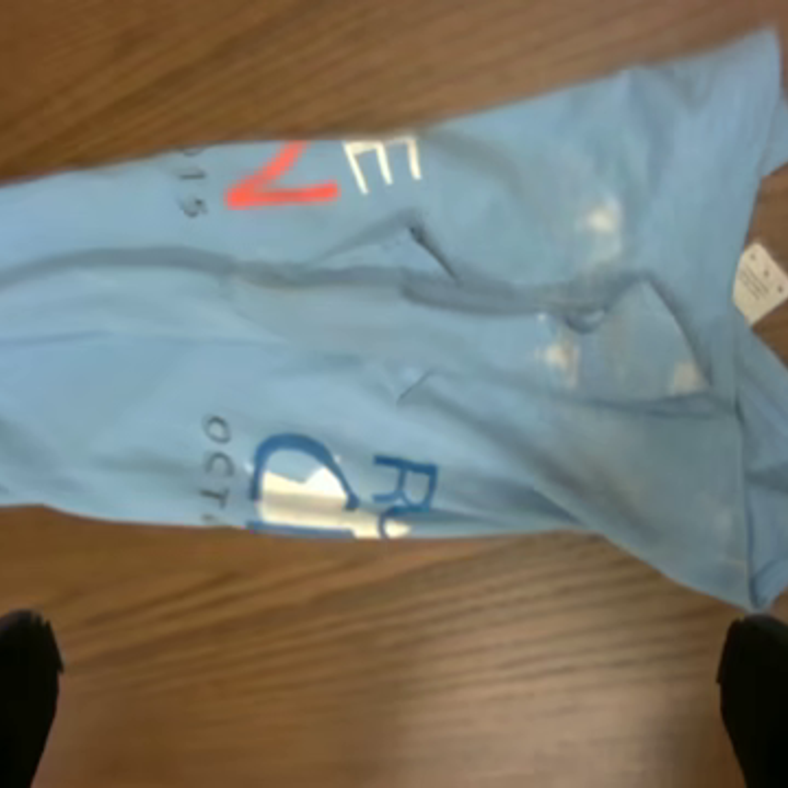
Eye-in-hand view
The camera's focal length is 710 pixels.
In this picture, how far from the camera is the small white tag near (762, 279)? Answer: 11.7in
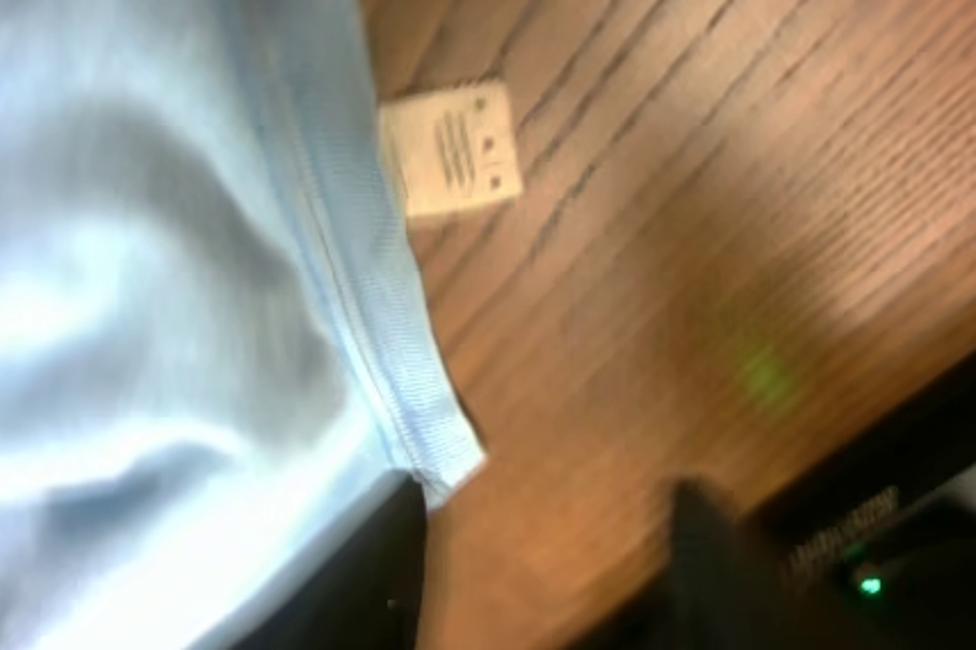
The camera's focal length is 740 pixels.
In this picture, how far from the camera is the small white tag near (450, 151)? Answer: 5.6in
